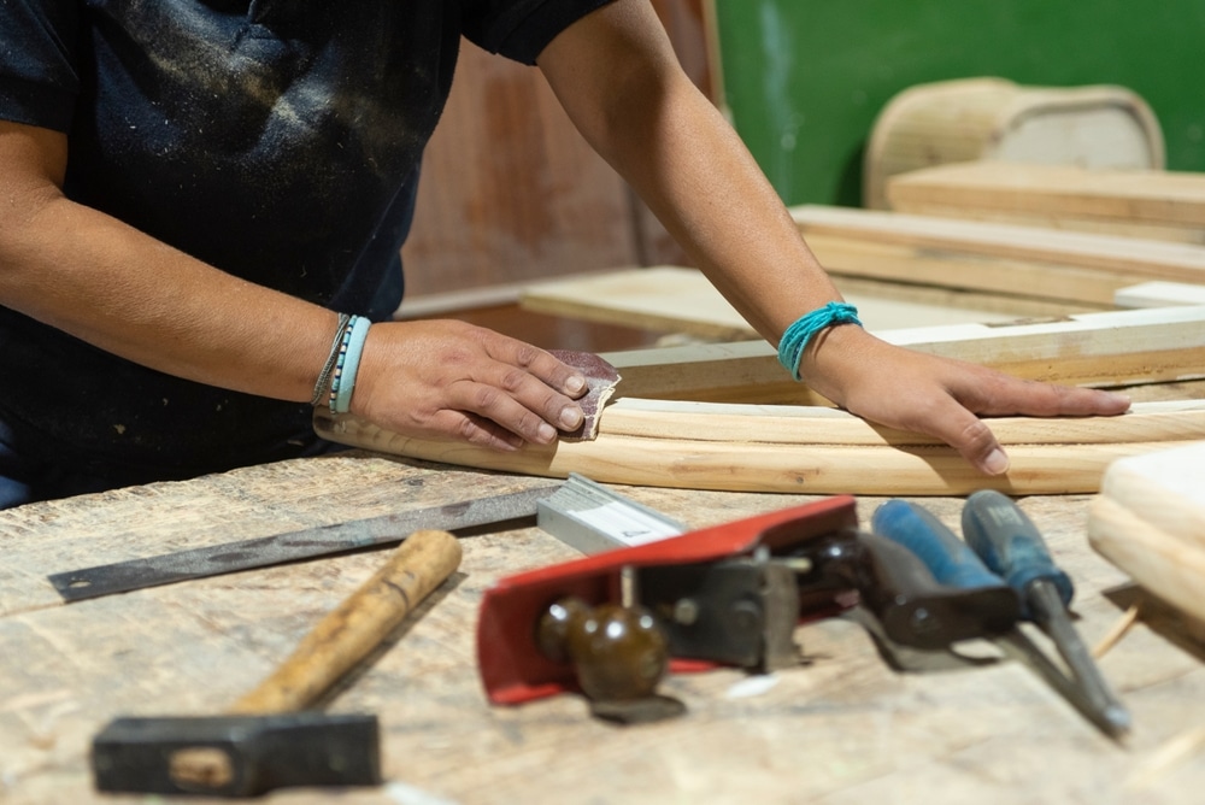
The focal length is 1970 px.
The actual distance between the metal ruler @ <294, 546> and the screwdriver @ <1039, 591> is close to 375 mm.
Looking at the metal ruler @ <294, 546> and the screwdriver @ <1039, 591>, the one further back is the metal ruler.
